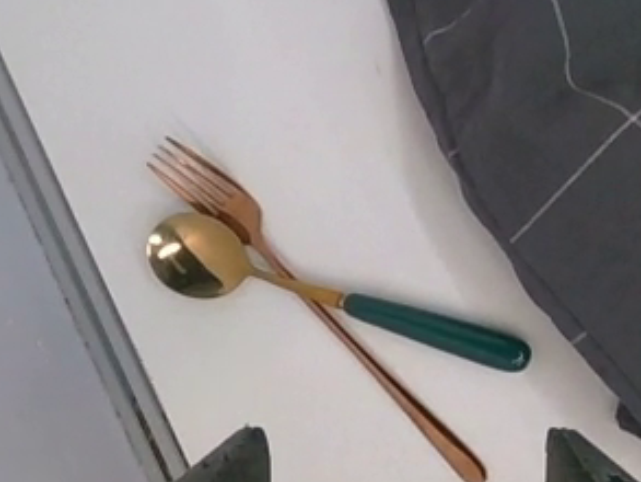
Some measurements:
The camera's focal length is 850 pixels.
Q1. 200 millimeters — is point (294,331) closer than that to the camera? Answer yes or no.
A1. no

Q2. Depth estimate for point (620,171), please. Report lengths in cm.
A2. Looks like 29.7 centimeters.

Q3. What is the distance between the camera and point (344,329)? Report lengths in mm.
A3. Maybe 389 millimeters.

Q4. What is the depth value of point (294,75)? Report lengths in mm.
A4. I'd estimate 403 millimeters.

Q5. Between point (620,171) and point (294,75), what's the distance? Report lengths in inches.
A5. Just about 6.5 inches.

